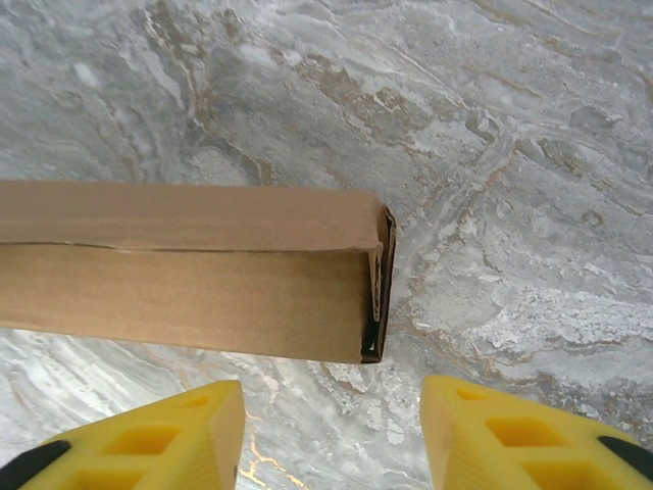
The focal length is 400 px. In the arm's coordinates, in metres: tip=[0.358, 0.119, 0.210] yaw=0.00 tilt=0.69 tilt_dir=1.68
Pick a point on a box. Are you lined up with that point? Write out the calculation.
Box: at (268, 271)
Going straight down, the gripper lands at: (357, 360)
Gap right in the image ~ -0.023 m
Gap up in the image ~ 0.036 m
Image right, in the arm's axes = (cos(yaw), sin(yaw)) = (cos(0.00), sin(0.00)) = (1.000, 0.000)
Image up, in the arm's axes = (-sin(yaw), cos(yaw)) = (0.000, 1.000)
Move = gap right * image right + gap up * image up = -0.023 * (1.000, 0.000) + 0.036 * (0.000, 1.000) = (-0.023, 0.036) m
New position = tip + move = (0.358, 0.119) + (-0.023, 0.036) = (0.335, 0.155) m
Length of the move = sqrt((-0.023)**2 + 0.036**2) = 0.043 m
Lined up (within 0.02 m)? 0.043 >= 0.02, so no
